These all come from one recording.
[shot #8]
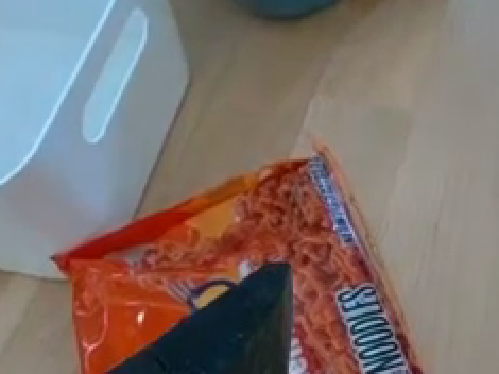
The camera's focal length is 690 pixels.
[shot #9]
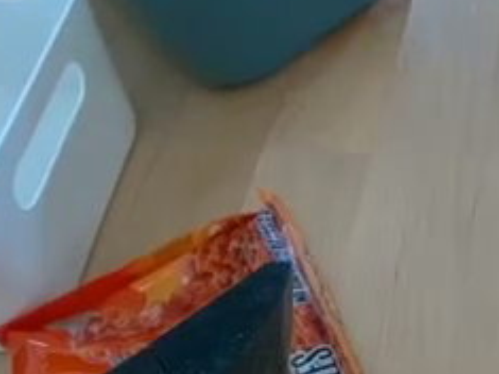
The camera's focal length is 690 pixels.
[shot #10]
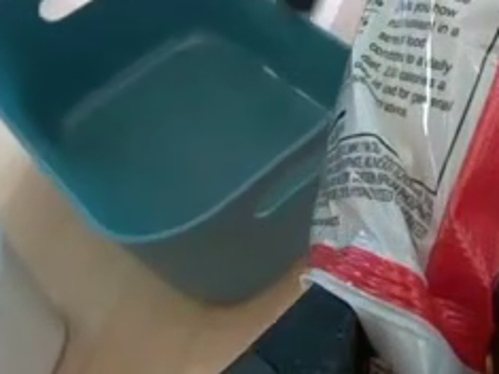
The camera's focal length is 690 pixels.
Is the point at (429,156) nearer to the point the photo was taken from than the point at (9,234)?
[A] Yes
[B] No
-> A
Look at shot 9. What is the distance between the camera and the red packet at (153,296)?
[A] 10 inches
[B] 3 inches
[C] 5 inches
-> A
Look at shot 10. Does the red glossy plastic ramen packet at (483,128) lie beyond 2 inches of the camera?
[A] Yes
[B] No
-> A
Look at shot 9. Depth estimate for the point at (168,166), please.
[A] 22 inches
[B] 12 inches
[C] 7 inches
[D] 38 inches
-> B
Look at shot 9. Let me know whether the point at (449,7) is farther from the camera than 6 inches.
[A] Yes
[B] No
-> A
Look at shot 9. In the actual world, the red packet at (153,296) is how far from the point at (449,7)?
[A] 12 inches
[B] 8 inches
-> B
